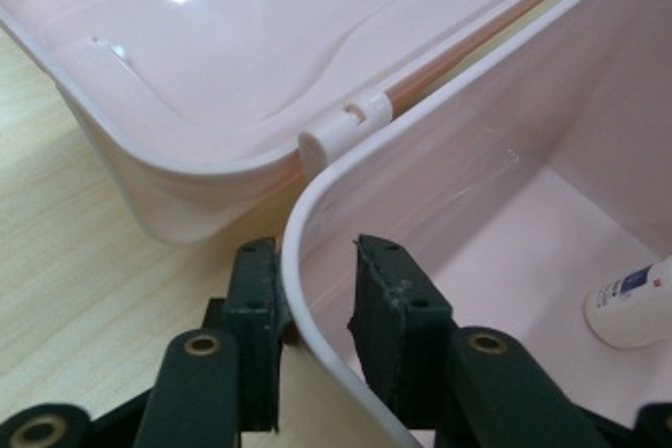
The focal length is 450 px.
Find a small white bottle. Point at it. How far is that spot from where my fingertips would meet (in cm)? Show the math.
Where the fingertips would meet: at (319, 271), depth ~ 11.4 cm
Small white bottle: at (650, 295), depth ~ 18.6 cm
Ahead = object depth - fingertip depth = 18.6 - 11.4 = 7.2 cm
Right of the fingertips ~ 14.6 cm
Down from the fingertips ~ 1.5 cm
Distance = sqrt(ahead**2 + right**2 + down**2) = sqrt(7.2**2 + 14.6**2 + 1.5**2) = 16.3 cm
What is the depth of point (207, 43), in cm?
14.8
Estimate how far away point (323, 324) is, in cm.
20.3
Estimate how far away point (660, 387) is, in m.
0.21
